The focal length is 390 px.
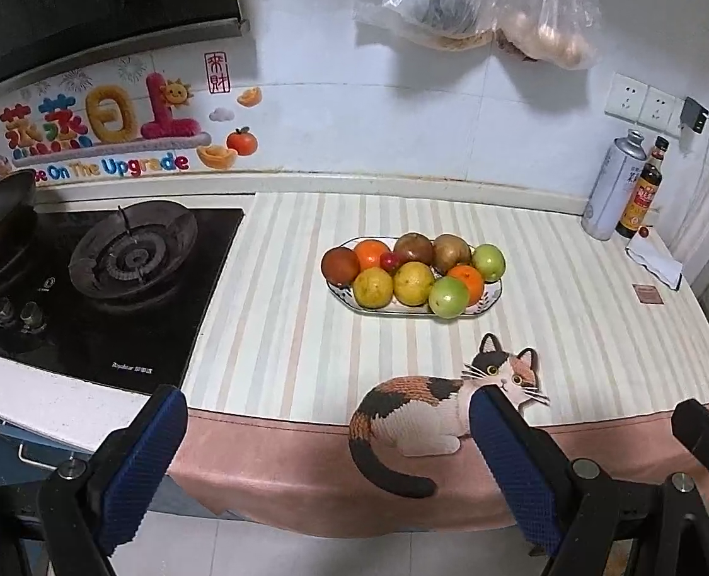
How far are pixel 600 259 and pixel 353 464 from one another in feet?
2.035

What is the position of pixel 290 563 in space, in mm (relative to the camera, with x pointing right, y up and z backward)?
(-170, -803, -905)

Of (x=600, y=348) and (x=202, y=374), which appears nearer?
(x=202, y=374)

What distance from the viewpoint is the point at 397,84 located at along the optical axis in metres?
0.596

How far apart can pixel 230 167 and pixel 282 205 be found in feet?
0.456

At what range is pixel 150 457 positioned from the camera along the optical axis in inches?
3.33

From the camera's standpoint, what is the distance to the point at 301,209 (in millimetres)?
727

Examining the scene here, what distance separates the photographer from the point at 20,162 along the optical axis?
67.1cm

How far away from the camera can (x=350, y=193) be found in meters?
0.762

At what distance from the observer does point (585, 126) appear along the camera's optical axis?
61.7 centimetres

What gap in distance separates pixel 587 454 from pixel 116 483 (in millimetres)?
543

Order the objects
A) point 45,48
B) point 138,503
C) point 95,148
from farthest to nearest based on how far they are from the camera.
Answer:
1. point 95,148
2. point 45,48
3. point 138,503

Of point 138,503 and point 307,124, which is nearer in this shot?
point 138,503

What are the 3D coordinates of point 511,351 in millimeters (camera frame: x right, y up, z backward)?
(231, -94, -531)

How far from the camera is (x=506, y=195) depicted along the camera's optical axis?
29.42 inches

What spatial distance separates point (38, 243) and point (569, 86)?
113.5 cm

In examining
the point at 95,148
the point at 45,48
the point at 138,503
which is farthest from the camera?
the point at 95,148

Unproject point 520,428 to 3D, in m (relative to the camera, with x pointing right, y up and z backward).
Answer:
(0.044, -0.036, -0.089)

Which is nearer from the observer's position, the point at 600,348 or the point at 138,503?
the point at 138,503

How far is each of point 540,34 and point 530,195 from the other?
0.380 metres

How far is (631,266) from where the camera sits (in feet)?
2.186

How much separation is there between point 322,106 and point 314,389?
475mm

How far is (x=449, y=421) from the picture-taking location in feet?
1.510
